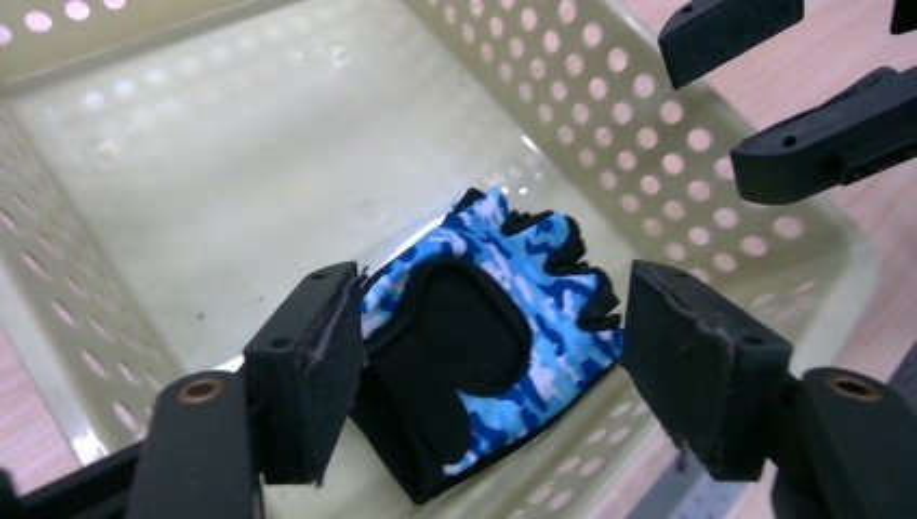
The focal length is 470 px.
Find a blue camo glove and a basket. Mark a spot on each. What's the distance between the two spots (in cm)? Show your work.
Blue camo glove: pixel (494, 336), depth ~ 17.4 cm
Basket: pixel (243, 137), depth ~ 21.2 cm
Difference across the image ~ 13.9 cm
Depth difference = 21.2 - 17.4 = 3.8 cm
Total distance = sqrt(difference across the image**2 + depth difference**2) = sqrt(13.9**2 + 3.8**2) = 14.4 cm
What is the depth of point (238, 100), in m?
0.219
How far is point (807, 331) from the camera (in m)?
0.135
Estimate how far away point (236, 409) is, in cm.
6.2
